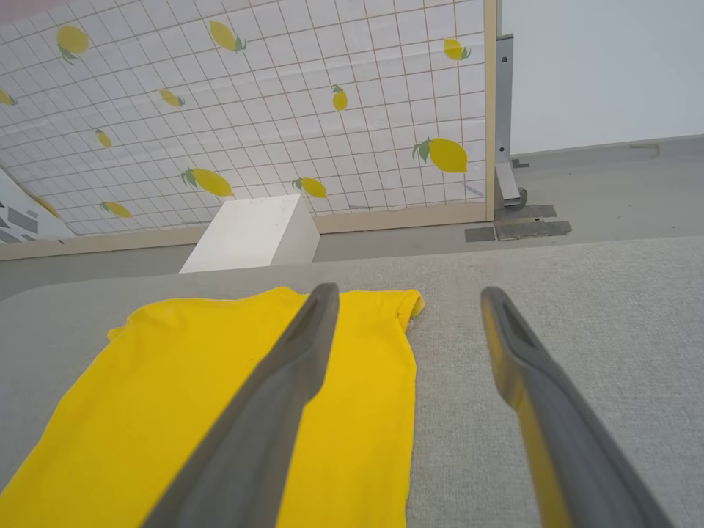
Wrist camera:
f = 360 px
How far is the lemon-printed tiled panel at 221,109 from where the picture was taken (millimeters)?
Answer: Roughly 792 millimeters.
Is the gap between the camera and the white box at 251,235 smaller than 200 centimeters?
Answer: Yes.
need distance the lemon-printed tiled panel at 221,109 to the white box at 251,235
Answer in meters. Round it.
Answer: Around 0.27 meters.
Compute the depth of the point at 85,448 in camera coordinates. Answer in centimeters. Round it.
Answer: It's roughly 30 centimeters from the lens.
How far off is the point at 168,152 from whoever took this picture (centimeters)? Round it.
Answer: 90 centimeters, roughly.
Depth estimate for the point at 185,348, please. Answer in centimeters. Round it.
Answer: About 36 centimeters from the camera.
